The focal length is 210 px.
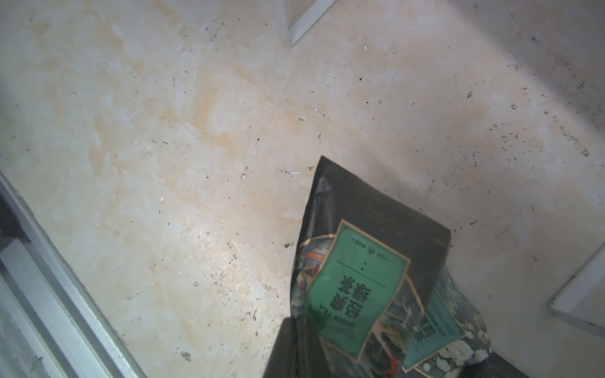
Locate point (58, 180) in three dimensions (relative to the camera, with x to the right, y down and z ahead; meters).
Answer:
(-0.212, -0.017, 0.187)

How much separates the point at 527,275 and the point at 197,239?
0.823ft

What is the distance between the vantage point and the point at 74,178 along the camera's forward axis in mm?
186

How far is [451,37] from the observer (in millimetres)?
170

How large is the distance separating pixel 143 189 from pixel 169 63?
4.17 inches

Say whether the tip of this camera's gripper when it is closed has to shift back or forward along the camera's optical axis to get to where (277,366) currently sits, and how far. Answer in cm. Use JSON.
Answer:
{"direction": "back", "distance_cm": 3.0}

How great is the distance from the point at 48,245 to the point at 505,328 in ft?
1.215

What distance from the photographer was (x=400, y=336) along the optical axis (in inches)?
3.81

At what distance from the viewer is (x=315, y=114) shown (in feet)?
0.569

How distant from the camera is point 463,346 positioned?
147 mm

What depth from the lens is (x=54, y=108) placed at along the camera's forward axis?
0.191 metres

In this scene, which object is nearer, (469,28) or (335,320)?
(335,320)

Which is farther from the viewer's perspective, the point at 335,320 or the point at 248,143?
the point at 248,143

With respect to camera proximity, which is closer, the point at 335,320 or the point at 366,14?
the point at 335,320

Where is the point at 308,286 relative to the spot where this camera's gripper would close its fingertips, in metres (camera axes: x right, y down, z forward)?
(0.004, -0.014, 0.003)

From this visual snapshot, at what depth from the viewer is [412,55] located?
6.74 inches

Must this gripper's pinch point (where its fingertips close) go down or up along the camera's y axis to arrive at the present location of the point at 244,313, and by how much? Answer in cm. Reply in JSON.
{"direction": "down", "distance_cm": 3.2}

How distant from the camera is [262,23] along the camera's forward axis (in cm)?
18.3

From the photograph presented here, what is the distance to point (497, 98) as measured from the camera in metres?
0.164

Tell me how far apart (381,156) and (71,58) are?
28.8 cm

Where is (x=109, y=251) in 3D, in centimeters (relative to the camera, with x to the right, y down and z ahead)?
(-16.0, 4.0, 17.9)

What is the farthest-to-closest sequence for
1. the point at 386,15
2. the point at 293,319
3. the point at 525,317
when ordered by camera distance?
the point at 386,15
the point at 525,317
the point at 293,319

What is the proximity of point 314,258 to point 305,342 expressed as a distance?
3.5 cm

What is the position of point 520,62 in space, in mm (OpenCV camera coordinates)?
(172, -101, 165)

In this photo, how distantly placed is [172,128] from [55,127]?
110mm

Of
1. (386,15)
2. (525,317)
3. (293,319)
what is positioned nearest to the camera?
(293,319)

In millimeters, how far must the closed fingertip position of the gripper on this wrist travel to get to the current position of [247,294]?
85
